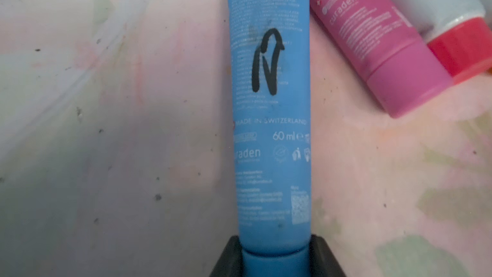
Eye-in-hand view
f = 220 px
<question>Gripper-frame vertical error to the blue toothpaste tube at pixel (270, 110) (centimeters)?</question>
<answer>It's 4.9 cm up in the gripper's frame.</answer>
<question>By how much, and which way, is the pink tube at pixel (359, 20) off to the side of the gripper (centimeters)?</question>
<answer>Looks like 3.9 cm to the right.</answer>
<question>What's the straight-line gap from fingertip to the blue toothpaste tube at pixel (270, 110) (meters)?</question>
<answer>approx 0.053 m</answer>
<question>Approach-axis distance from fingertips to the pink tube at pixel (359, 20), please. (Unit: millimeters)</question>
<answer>49 mm forward.</answer>
